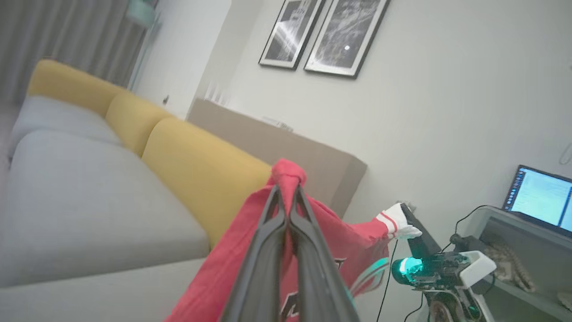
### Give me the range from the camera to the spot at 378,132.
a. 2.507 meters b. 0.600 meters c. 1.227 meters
c. 1.227 meters

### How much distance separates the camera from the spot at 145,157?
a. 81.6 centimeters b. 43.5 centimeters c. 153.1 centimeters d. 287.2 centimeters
c. 153.1 centimeters

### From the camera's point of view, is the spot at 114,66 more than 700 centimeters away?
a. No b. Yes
a. No

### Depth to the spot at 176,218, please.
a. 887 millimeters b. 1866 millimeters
a. 887 millimeters

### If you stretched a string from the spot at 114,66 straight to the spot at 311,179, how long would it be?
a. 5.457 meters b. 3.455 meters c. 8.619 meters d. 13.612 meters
b. 3.455 meters

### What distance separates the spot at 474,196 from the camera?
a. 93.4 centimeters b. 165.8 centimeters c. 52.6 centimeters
a. 93.4 centimeters

